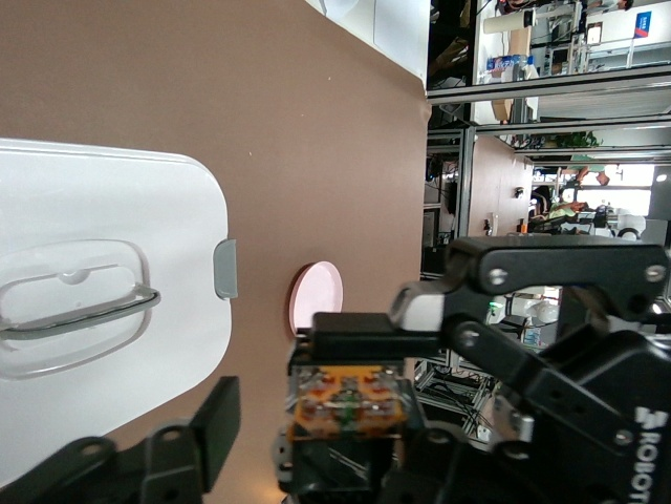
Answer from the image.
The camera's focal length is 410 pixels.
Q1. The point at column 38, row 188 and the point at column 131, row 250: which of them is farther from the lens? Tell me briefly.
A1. Probably the point at column 131, row 250.

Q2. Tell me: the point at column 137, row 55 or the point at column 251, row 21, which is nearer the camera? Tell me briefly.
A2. I'd say the point at column 137, row 55.

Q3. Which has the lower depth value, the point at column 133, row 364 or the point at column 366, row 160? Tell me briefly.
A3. Should be the point at column 133, row 364.

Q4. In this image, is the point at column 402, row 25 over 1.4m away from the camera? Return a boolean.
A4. false

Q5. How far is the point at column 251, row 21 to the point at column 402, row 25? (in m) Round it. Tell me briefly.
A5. It comes to 0.63m.

